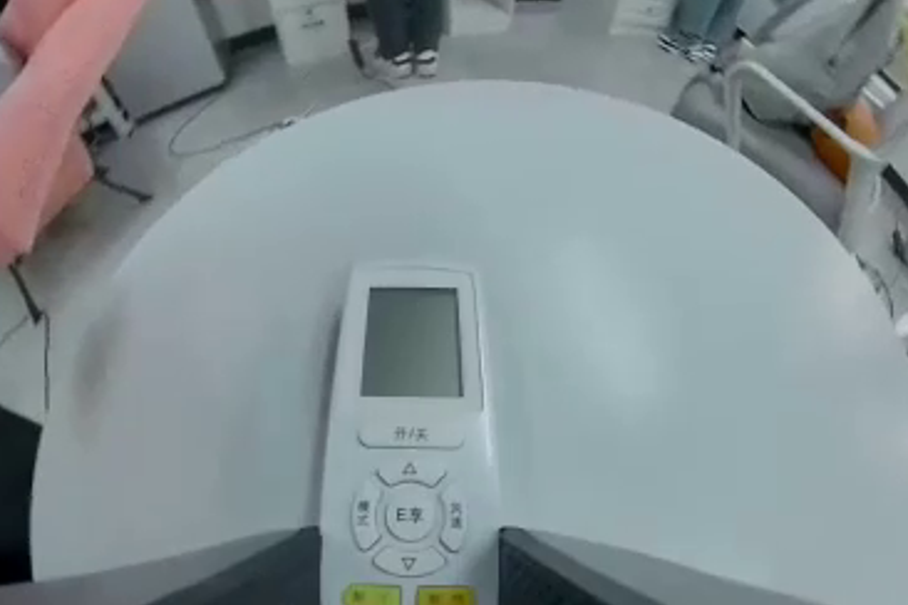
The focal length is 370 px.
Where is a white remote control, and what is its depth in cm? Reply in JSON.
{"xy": [410, 521], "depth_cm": 10.6}
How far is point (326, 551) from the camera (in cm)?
10.4
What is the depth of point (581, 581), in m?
0.073
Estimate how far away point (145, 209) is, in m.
1.323
